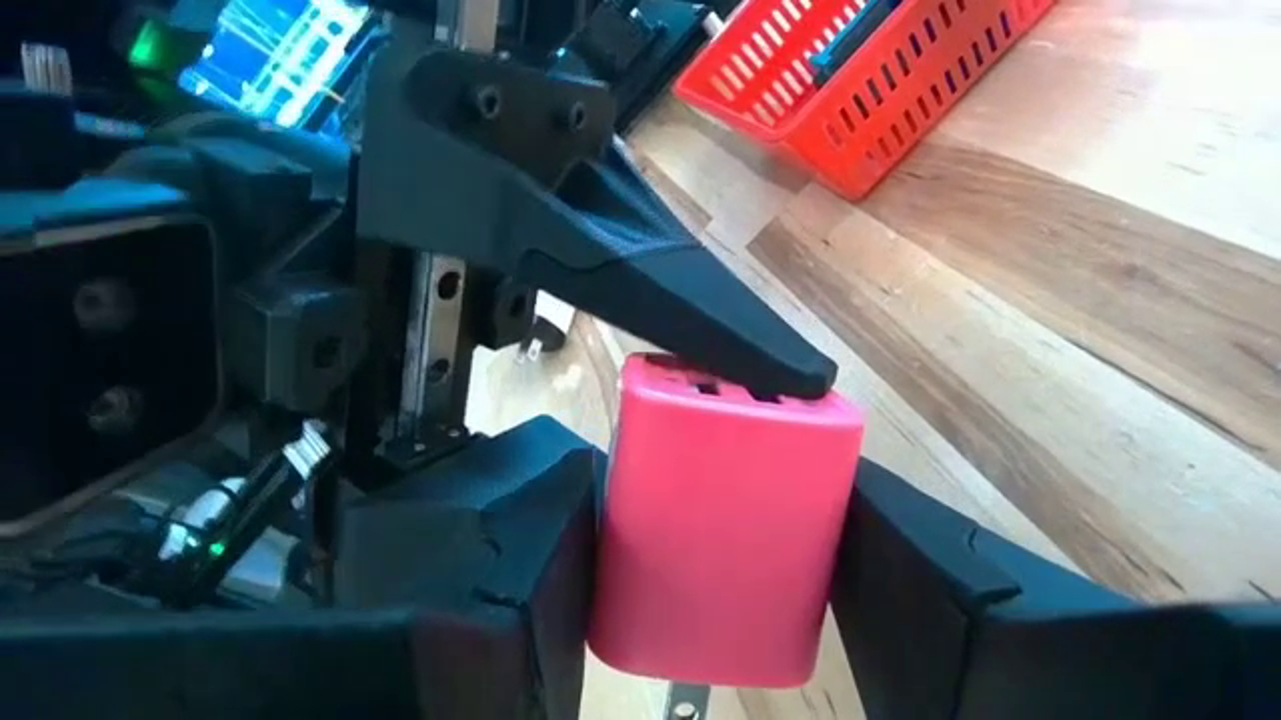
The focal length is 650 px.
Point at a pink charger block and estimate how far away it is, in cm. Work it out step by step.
Pixel: (731, 463)
Opposite edges: (605, 507), (836, 547)
Apparent span = √((836 − 605)² + (547 − 507)²) = 234 px
True span ≈ 3.1 cm
Distance = focal length × true span ÷ apparent span = 650 × 3.1 ÷ 234 = 8.6 cm
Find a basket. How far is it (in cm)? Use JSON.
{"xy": [847, 127], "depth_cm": 24.6}
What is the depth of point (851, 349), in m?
0.238
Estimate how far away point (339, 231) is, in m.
0.126
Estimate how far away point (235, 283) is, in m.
0.120
